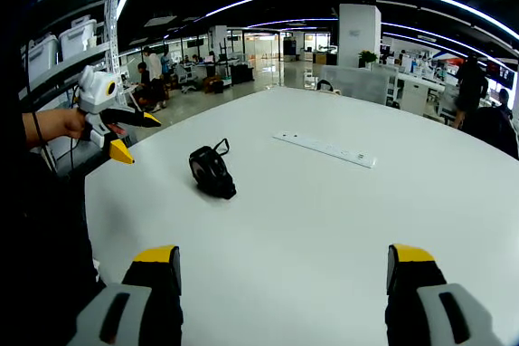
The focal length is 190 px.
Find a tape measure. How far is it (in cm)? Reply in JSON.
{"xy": [211, 171], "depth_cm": 32.7}
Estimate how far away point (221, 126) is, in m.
0.65
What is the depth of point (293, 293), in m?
0.20
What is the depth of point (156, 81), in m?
3.18
